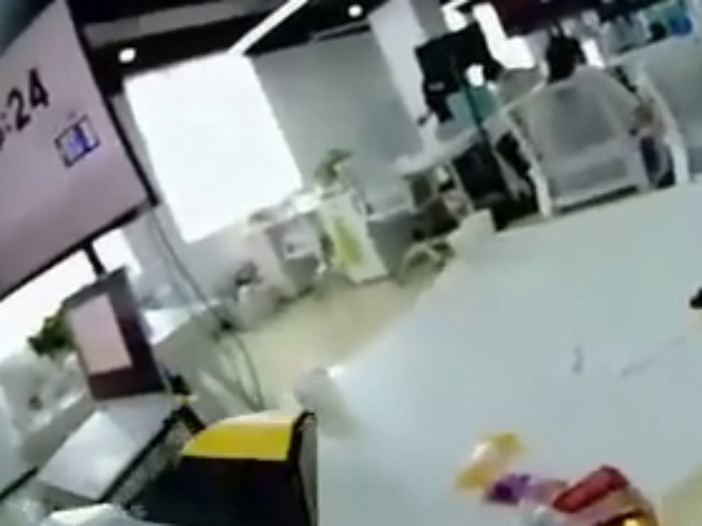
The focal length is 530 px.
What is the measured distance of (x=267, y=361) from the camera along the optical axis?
377.6 centimetres

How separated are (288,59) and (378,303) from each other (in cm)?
320.0

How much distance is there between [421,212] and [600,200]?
6.889 feet

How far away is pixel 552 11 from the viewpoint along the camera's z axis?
2558 millimetres

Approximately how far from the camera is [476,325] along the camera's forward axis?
0.891 m

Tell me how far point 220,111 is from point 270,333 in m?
2.418

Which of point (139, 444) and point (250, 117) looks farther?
point (250, 117)

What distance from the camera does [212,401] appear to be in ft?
8.032

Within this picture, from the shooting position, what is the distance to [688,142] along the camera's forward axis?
1.522m

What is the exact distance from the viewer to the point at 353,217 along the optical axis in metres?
4.215

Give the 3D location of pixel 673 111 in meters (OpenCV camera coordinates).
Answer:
(1.064, -0.494, 1.493)

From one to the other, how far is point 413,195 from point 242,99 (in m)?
2.548

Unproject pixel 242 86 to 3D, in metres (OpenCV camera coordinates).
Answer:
(-1.257, -1.824, 5.549)

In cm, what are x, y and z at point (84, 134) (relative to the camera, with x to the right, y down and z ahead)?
(-42.5, -16.7, 73.8)

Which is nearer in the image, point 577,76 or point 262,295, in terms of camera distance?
point 577,76

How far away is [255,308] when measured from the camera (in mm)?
4882

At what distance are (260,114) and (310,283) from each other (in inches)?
77.37

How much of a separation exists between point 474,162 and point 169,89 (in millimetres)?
3165

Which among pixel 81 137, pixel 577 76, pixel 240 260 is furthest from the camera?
pixel 240 260

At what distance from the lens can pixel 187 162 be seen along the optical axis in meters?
5.107

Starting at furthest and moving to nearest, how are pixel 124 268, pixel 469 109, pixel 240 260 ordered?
pixel 240 260 → pixel 469 109 → pixel 124 268

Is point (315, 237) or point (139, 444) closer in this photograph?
point (139, 444)

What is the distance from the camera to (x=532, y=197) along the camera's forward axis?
171.14 inches
